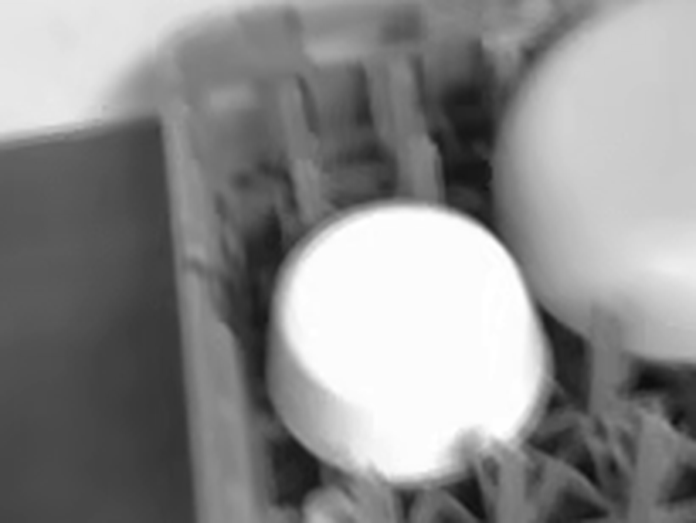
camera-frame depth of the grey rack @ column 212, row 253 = 49 centimetres
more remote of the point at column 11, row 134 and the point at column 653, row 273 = The point at column 11, row 134
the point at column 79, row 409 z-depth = 54 centimetres
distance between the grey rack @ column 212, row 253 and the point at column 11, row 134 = 25 centimetres
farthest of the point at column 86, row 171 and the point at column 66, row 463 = The point at column 86, row 171
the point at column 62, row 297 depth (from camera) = 59 centimetres
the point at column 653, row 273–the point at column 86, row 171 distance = 36 centimetres
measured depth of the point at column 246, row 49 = 57 centimetres
